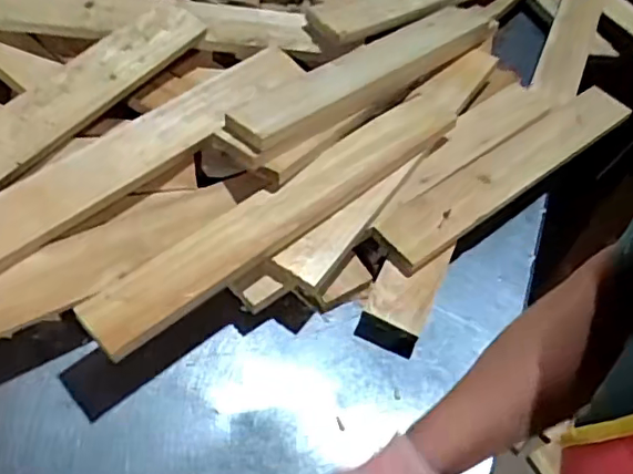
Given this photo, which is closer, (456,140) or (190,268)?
(190,268)

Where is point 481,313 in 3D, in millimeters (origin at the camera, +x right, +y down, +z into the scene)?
(198, 92, 758)

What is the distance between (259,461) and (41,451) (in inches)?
8.42

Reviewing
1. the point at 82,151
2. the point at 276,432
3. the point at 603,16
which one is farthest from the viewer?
the point at 603,16

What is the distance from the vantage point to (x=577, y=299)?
0.452 meters

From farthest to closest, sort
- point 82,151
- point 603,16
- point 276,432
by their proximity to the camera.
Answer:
point 603,16
point 82,151
point 276,432

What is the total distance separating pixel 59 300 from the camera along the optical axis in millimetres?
627

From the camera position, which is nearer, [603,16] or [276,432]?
[276,432]

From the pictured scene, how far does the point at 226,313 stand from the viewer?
69.7 cm

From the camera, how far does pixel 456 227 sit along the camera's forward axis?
0.771 meters

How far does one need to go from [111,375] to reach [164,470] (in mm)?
117

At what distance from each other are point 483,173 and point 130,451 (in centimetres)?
53.9

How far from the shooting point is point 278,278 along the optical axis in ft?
2.286

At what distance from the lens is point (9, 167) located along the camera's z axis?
68.2 centimetres

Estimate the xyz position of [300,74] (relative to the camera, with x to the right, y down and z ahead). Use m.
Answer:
(-0.020, -0.207, 0.804)

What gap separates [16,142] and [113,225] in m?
0.150

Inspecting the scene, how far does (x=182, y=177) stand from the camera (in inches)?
29.27

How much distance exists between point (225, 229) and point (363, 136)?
221 mm

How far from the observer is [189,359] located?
0.678 meters

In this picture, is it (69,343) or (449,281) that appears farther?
(449,281)

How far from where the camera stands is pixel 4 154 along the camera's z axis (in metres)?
0.686

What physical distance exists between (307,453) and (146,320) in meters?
0.207

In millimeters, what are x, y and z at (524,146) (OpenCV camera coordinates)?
(282, -122, 859)
